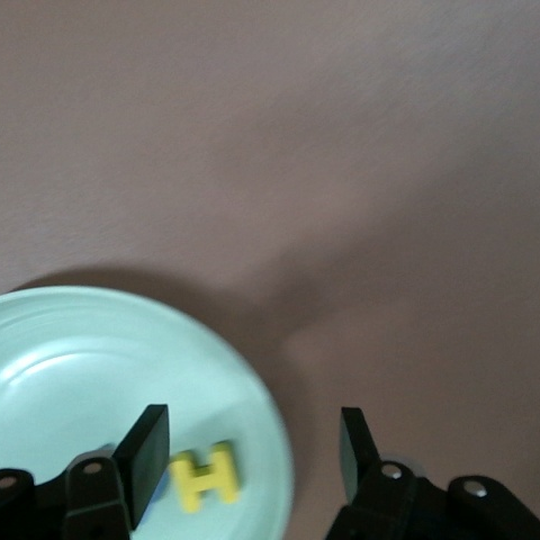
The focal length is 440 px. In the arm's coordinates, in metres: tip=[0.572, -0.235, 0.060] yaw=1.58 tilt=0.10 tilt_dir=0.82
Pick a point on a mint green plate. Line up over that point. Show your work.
Mint green plate: at (36, 377)
Where the gripper would land: (252, 392)
Offset right in the picture ≈ -0.108 m
Offset up in the picture ≈ 0.005 m
Picture right, in the arm's axes = (cos(yaw), sin(yaw)) = (cos(1.58), sin(1.58)) = (-0.009, 1.000)
Picture up, in the arm's axes = (-sin(yaw), cos(yaw)) = (-1.000, -0.009)
Move = offset right · picture right + offset up · picture up = -0.108 · (-0.009, 1.000) + 0.005 · (-1.000, -0.009) = (-0.004, -0.108) m
New position = tip + move = (0.572, -0.235) + (-0.004, -0.108) = (0.568, -0.343) m
Length of the move = √((-0.004)² + (-0.108)²) = 0.108 m
Lined up to begin with (within 0.02 m)? 0.108 ≥ 0.02, so no
